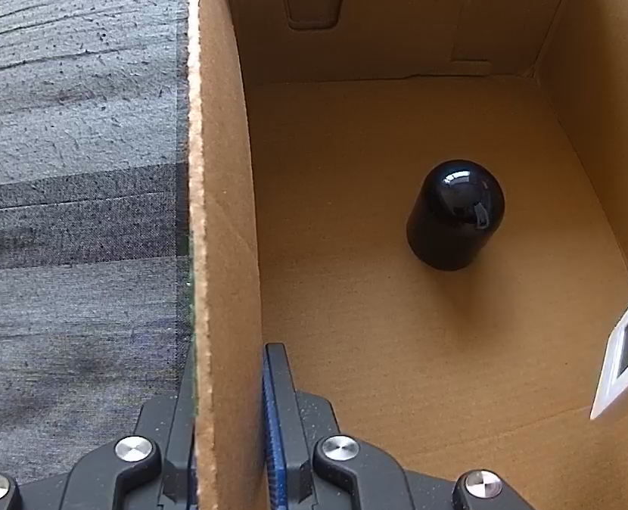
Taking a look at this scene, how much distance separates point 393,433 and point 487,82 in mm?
218

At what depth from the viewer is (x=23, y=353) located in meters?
0.171

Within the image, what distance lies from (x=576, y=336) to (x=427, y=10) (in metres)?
0.184

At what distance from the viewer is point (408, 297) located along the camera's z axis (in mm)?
202

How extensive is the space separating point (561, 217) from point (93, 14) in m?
0.336

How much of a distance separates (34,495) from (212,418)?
37 millimetres

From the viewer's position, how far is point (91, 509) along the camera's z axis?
6.0cm

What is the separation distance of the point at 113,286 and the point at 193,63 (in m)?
0.120

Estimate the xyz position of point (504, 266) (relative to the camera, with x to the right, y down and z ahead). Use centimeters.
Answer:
(9.3, 0.6, 21.4)

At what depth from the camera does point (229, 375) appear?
86 mm

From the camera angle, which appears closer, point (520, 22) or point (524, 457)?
point (524, 457)

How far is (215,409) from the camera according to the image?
0.244ft

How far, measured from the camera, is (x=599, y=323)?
204mm

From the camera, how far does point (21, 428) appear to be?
0.510 feet

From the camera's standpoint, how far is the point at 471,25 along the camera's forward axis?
9.32 inches

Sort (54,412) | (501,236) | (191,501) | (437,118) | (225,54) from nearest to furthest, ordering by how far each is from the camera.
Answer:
(191,501) → (225,54) → (54,412) → (501,236) → (437,118)

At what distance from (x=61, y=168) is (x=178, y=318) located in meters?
0.110

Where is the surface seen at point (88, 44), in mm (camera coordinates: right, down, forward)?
(-148, -144, 264)

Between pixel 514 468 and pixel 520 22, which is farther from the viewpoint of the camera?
pixel 520 22

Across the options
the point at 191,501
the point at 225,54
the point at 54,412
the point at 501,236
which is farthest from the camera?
the point at 501,236

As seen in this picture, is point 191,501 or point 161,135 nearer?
point 191,501

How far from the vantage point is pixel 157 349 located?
0.180m

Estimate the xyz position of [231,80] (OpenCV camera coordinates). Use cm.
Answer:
(-2.6, -5.7, 14.3)
